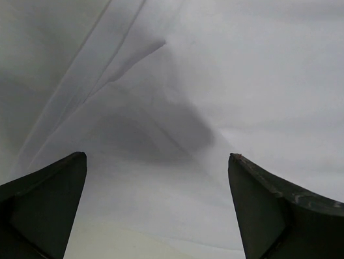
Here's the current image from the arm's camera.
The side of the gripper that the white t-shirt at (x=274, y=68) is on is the right.
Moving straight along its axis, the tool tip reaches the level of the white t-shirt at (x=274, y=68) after 55 mm.
